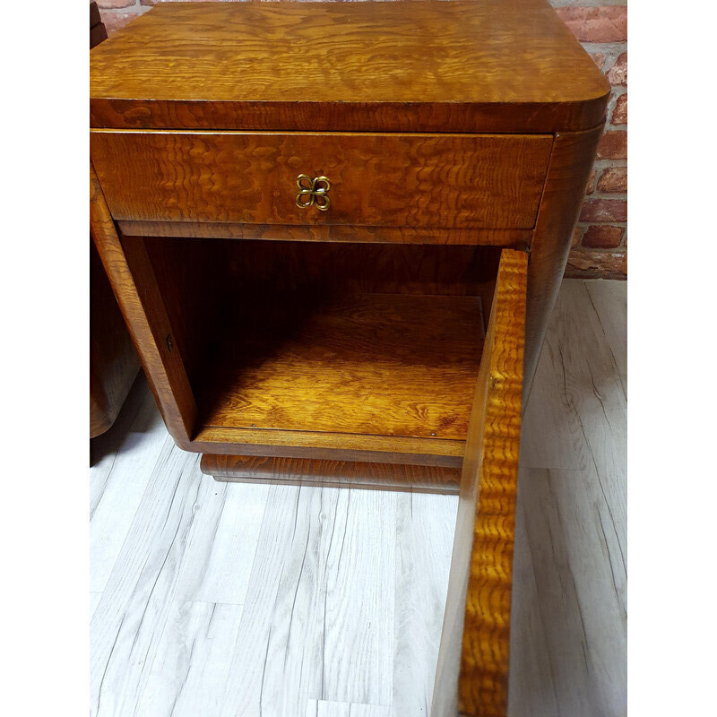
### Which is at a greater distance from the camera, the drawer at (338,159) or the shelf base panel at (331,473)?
The shelf base panel, it's more distant.

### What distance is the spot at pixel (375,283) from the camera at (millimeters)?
Roughly 1192 mm from the viewpoint.

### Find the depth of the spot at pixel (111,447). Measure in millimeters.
1151 mm, roughly.

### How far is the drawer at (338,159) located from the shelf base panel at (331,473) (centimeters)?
That's roughly 43.3 cm.

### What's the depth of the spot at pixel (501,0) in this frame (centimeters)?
Estimated at 95.4 cm.

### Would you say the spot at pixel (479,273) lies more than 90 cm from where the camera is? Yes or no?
yes

